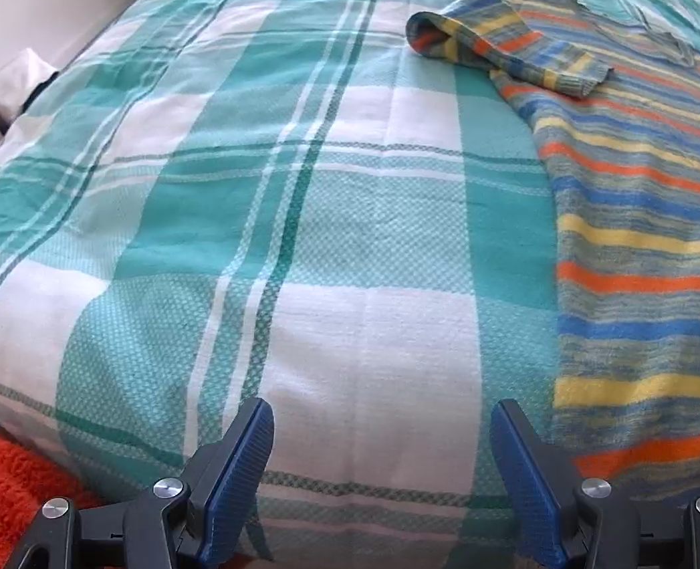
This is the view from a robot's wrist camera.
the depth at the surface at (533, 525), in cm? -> Estimated at 7.1cm.
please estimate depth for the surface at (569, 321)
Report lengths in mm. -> Its depth is about 137mm.
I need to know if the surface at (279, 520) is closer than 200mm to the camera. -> Yes.
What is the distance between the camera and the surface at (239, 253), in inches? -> 7.0in, roughly.
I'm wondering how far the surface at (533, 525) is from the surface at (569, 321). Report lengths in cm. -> Close to 8.7cm.
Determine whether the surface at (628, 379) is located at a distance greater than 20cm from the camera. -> No.
